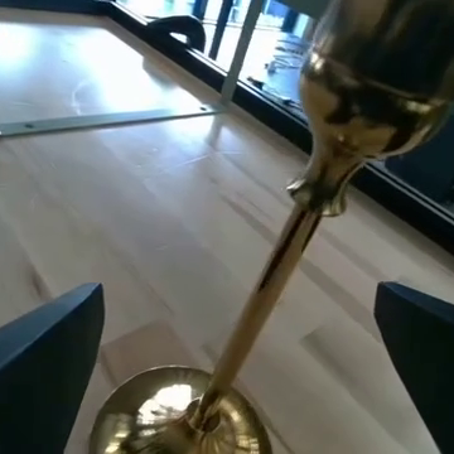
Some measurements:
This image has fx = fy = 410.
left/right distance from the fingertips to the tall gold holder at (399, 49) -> It comes to 12 mm to the right.
